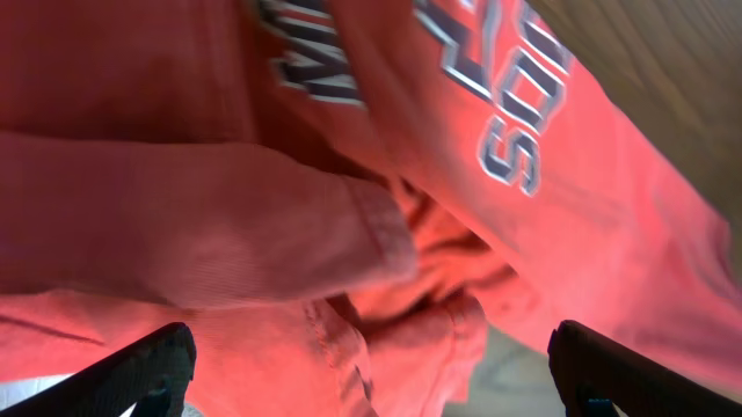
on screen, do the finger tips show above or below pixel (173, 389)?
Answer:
The finger tips appear above pixel (173, 389) in the photo.
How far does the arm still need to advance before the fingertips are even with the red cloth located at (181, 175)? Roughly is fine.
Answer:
The remaining forward travel before the fingers are even with the red cloth located at (181, 175) is 2cm.
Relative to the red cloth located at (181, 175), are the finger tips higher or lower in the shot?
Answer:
In the shot, the finger tips appear lower than the red cloth located at (181, 175).
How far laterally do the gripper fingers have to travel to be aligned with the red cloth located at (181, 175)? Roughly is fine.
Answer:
For the fingers to line up with the red cloth located at (181, 175), the hand should shift 5cm to the left.
